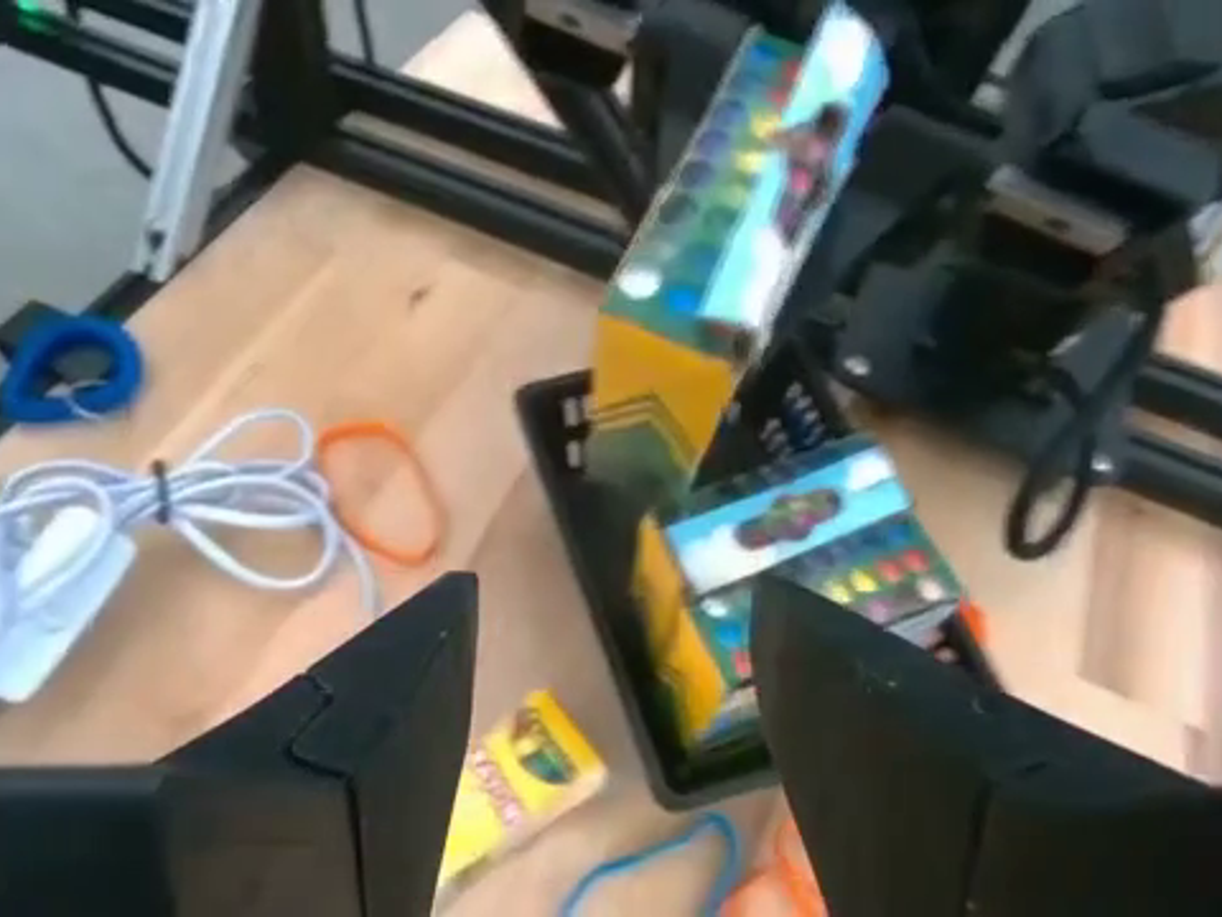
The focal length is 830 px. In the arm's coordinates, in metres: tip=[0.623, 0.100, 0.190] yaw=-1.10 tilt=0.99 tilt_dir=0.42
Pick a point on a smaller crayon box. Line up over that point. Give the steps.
Smaller crayon box: at (808, 520)
Spot straight below the gripper: (536, 872)
Gap right in the image ≈ 0.066 m
Gap up in the image ≈ 0.070 m
Image right, in the arm's axes = (cos(yaw), sin(yaw)) = (cos(-1.10), sin(-1.10)) = (0.454, -0.891)
Image up, in the arm's axes = (-sin(yaw), cos(yaw)) = (0.891, 0.454)
Move = gap right × image right + gap up × image up = 0.066 × (0.454, -0.891) + 0.070 × (0.891, 0.454) = (0.092, -0.027) m
Goal = tip + move = (0.623, 0.100) + (0.092, -0.027) = (0.715, 0.073) m
Length of the move = √(0.092² + (-0.027)²) = 0.096 m
Lined up before the move (within 0.02 m)? 0.096 ≥ 0.02, so no
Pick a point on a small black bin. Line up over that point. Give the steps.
Small black bin: at (780, 419)
Spot straight below the gripper: (536, 872)
Gap right in the image ≈ 0.084 m
Gap up in the image ≈ 0.143 m
Image right, in the arm's axes = (cos(yaw), sin(yaw)) = (cos(-1.10), sin(-1.10)) = (0.454, -0.891)
Image up, in the arm's axes = (-sin(yaw), cos(yaw)) = (0.891, 0.454)
Move = gap right × image right + gap up × image up = 0.084 × (0.454, -0.891) + 0.143 × (0.891, 0.454) = (0.166, -0.010) m
Goal = tip + move = (0.623, 0.100) + (0.166, -0.010) = (0.789, 0.090) m
Length of the move = √(0.166² + (-0.010)²) = 0.166 m
Lined up before the move (within 0.02 m)? 0.166 ≥ 0.02, so no
